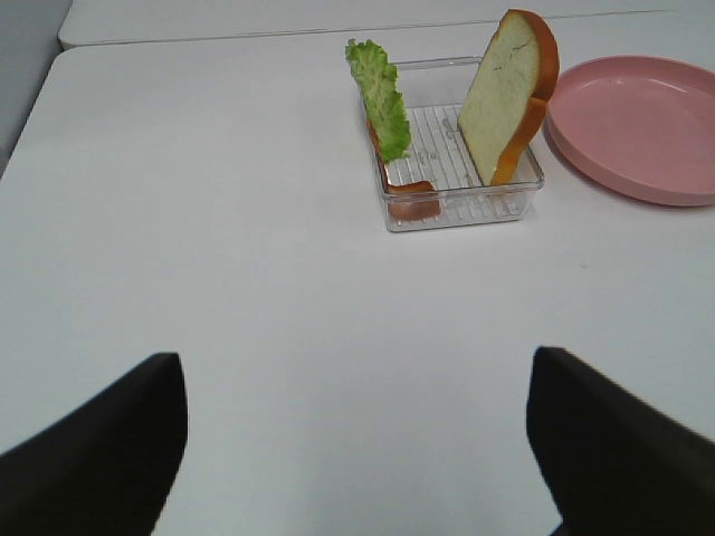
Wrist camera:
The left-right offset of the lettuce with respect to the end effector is 2.3 cm right.
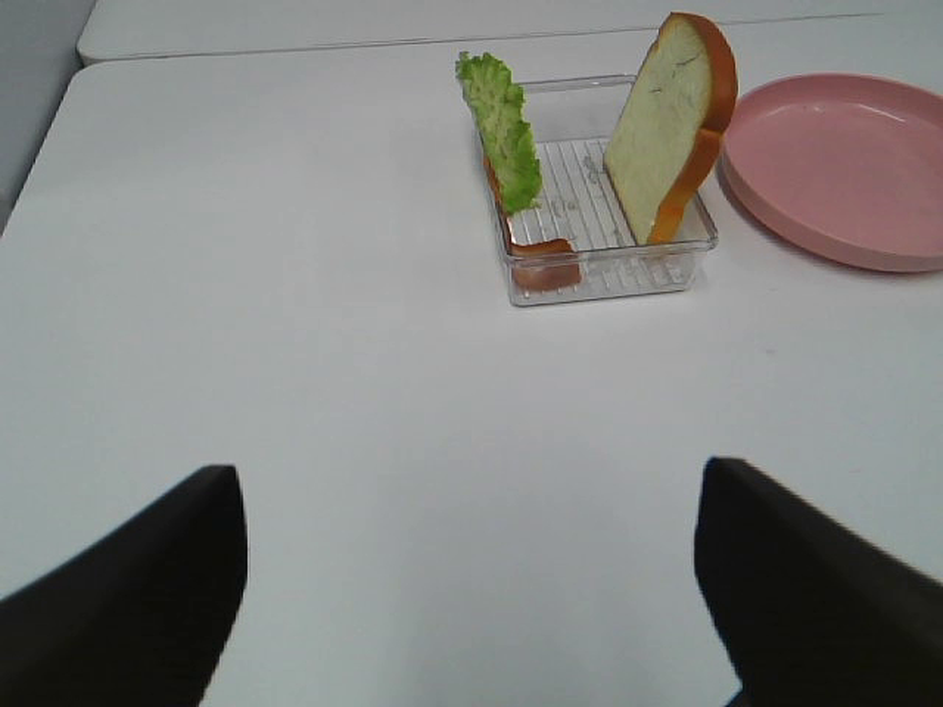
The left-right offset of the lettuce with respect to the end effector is 2.3 cm right.
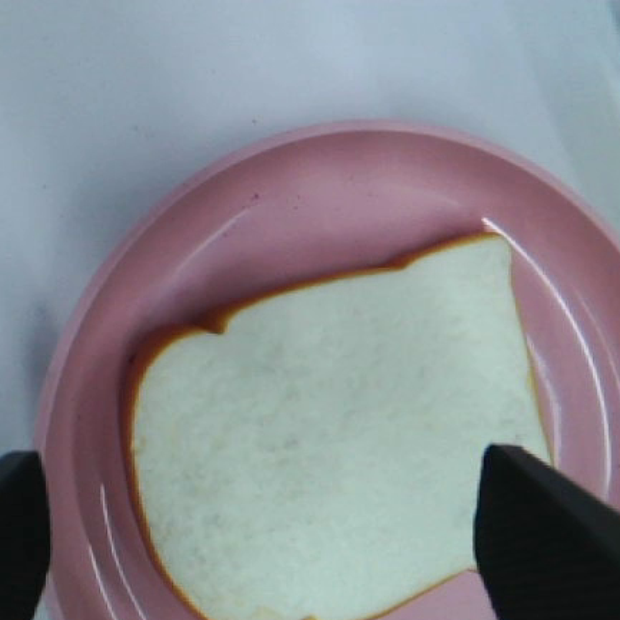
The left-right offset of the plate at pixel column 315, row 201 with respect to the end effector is 2.0 cm right.
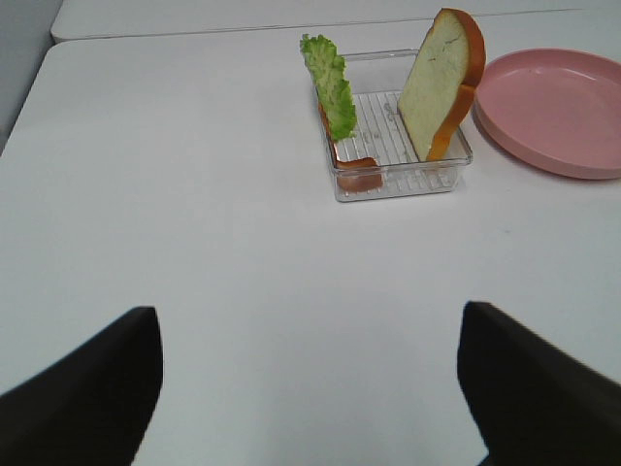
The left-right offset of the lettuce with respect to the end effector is 2.3 cm right.
